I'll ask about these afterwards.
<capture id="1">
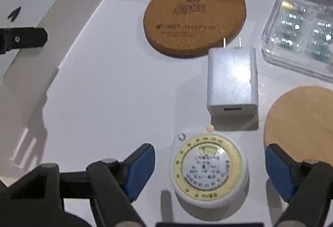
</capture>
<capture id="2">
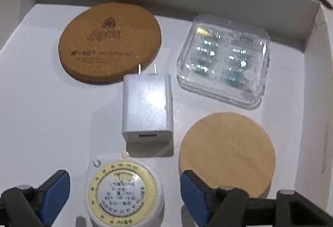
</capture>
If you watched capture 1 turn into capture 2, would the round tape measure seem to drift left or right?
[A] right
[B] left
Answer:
[B] left
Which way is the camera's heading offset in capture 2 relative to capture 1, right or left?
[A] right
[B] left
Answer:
[A] right
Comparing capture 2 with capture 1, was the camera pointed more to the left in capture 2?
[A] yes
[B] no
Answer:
[B] no
